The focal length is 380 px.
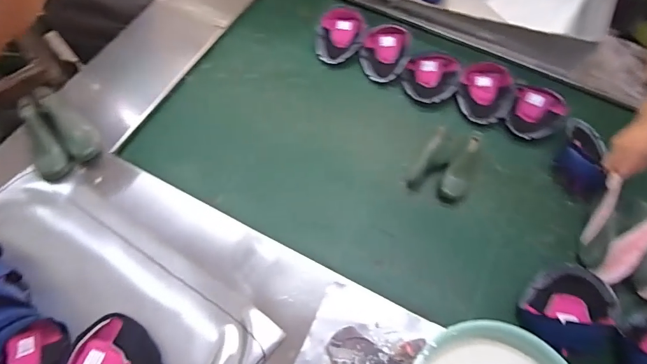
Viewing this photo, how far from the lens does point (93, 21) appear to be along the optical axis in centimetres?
127.4

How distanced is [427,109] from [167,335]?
2.682ft

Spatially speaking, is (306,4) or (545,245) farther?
(306,4)

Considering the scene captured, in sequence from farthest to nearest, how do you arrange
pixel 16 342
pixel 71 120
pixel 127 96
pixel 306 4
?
1. pixel 306 4
2. pixel 127 96
3. pixel 71 120
4. pixel 16 342

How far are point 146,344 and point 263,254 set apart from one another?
0.901 ft

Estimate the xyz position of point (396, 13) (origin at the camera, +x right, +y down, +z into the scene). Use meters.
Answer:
(0.219, -0.507, 1.143)

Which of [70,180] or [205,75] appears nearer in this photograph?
[70,180]

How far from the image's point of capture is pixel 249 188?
928 mm

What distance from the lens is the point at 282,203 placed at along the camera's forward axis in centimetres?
90.6

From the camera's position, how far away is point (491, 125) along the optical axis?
3.311ft

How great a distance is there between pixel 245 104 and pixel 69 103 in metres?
0.42

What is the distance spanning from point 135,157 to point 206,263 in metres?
0.34

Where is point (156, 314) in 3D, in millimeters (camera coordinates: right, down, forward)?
(-327, 260, 746)

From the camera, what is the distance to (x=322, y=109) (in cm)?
101.6

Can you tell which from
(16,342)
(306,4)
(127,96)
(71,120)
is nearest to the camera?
(16,342)

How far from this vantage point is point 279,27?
1.11m

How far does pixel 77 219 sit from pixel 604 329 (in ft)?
3.59

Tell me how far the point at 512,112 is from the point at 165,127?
2.955 feet

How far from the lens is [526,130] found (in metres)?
0.98

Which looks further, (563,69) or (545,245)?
(563,69)

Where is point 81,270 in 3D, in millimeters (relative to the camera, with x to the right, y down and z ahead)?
(-495, 180, 779)

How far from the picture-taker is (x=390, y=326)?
763mm

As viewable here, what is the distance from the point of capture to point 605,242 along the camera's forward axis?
812 mm
